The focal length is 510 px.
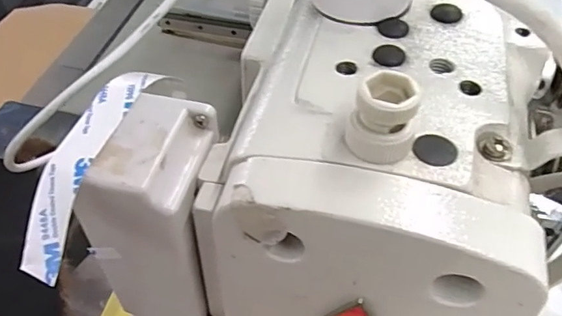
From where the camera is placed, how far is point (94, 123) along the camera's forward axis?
178 mm

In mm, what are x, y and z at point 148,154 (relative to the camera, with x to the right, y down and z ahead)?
(-45, -1, 167)

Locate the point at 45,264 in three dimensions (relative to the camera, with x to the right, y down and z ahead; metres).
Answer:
(-0.077, 0.035, 0.158)

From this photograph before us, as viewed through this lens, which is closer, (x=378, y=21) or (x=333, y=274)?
(x=333, y=274)

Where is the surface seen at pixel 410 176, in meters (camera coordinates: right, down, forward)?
(0.036, 0.005, 0.148)

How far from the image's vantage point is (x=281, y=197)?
0.14 metres

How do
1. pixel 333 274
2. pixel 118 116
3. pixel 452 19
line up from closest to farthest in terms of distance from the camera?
pixel 333 274
pixel 118 116
pixel 452 19

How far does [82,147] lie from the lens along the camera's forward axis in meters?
0.17

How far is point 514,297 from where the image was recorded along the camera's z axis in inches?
5.69

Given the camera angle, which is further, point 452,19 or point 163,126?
point 452,19

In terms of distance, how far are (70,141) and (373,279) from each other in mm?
111

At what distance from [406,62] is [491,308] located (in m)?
0.08

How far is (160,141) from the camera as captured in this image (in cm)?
17.2

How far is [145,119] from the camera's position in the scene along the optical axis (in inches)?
7.03

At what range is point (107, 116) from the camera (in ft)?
0.59

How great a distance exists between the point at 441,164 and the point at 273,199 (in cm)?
5.0

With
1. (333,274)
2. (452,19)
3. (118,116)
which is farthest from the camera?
(452,19)

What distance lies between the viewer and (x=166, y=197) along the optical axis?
16.2 cm

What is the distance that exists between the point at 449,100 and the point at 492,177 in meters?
0.03

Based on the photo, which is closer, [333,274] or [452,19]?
[333,274]

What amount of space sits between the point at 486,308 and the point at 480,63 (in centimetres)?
8.3

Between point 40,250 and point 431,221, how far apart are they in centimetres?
12.1

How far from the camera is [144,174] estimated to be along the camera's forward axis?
162 millimetres
